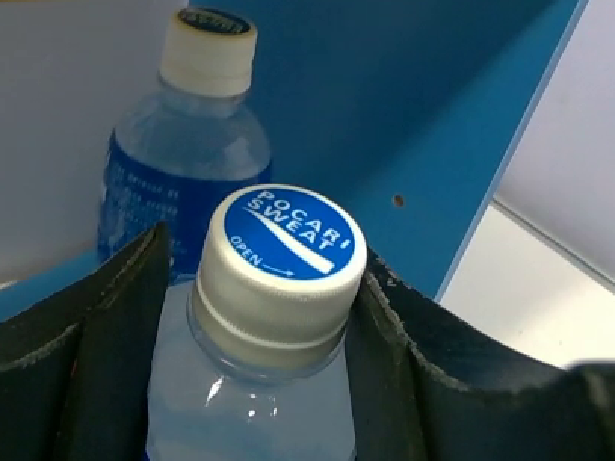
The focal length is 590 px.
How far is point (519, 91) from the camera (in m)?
0.234
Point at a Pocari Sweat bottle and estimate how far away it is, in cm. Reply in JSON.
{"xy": [250, 449], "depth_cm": 11.4}
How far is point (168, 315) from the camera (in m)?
0.132
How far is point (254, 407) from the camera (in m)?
0.114
